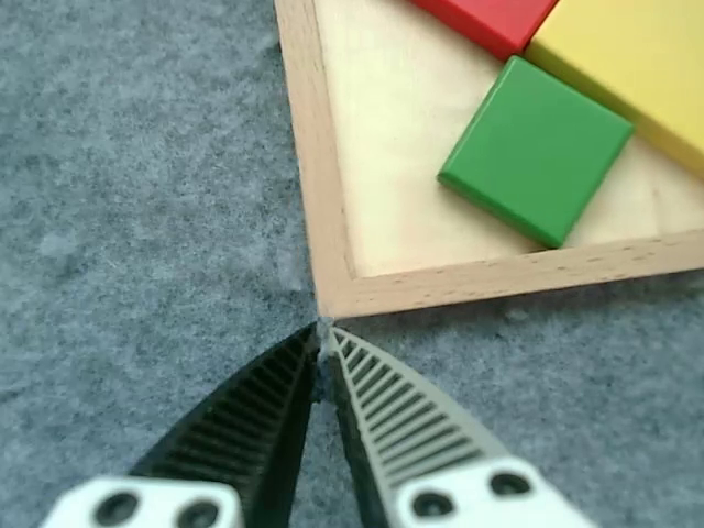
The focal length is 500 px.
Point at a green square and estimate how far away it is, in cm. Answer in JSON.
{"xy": [536, 149], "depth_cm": 11.9}
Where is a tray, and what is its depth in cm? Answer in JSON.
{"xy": [310, 165], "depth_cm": 12.9}
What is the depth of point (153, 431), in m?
0.134
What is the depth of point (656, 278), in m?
0.126
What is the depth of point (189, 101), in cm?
13.7
